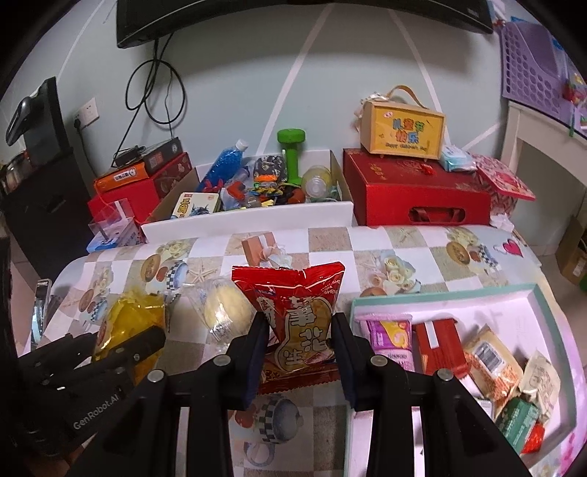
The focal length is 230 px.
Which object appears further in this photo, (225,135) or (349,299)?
(225,135)

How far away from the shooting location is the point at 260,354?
0.093 meters

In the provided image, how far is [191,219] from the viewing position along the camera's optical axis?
36.2 centimetres

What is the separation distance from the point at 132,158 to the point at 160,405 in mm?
638

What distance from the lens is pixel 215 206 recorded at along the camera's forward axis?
0.468 meters

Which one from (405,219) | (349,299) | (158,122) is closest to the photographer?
(349,299)

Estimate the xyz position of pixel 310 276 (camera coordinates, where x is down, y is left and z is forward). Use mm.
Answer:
(10, -7, 128)

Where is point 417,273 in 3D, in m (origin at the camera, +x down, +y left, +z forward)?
(0.020, -0.162, 0.275)

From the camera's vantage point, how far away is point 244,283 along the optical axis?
0.396 feet

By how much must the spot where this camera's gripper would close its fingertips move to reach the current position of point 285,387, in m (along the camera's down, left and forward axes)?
(0.042, 0.008, -0.007)

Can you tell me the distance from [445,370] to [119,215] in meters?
0.701

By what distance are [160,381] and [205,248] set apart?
290mm

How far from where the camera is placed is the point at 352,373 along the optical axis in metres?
0.074

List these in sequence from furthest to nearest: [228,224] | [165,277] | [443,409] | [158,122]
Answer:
[158,122], [228,224], [165,277], [443,409]

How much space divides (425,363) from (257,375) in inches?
6.22

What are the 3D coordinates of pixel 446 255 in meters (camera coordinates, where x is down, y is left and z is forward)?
(-0.006, -0.226, 0.288)

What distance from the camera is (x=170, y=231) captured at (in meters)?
0.374

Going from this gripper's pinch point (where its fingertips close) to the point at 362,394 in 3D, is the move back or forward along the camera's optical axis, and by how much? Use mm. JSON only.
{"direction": "back", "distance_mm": 64}

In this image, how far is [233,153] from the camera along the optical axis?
508mm

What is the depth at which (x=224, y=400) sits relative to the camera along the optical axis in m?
0.065

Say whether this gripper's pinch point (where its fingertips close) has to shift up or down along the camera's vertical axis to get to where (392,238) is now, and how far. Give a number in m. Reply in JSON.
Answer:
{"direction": "up", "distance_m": 0.067}

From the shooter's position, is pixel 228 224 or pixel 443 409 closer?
pixel 443 409

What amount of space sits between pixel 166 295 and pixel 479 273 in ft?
1.493

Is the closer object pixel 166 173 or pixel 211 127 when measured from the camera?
pixel 166 173

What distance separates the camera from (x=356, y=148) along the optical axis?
0.553m

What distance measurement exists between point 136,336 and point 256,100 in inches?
23.25

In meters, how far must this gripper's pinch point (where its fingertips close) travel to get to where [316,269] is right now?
0.032
